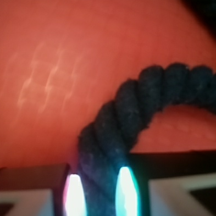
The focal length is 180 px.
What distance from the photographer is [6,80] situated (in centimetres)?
8.2

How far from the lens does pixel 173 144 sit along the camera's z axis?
101 mm

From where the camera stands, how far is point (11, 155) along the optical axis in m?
0.079

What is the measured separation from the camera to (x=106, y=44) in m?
0.098

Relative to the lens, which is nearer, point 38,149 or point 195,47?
point 38,149

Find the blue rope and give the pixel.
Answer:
(196, 85)

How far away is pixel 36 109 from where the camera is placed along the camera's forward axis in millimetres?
85

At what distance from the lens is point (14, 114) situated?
0.082 metres

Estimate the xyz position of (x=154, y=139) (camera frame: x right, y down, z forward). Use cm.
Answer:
(2.5, 1.7, 9.8)

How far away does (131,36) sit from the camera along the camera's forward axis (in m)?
0.103

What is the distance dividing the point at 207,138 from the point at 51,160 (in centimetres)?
8.9

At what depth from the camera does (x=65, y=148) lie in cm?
8.6

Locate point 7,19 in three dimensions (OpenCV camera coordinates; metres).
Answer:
(-0.050, -0.045, 0.085)

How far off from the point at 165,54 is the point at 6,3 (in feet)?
0.300

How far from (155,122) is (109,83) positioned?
0.033m
